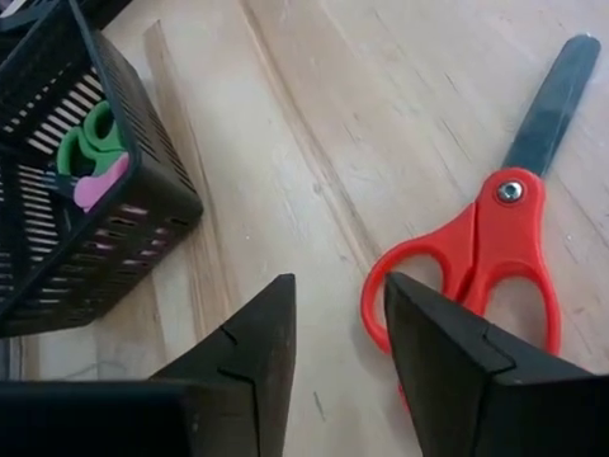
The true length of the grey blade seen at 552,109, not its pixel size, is 4.6 cm.
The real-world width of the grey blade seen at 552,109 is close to 1.2 cm.
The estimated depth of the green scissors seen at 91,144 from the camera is 22.7 cm.
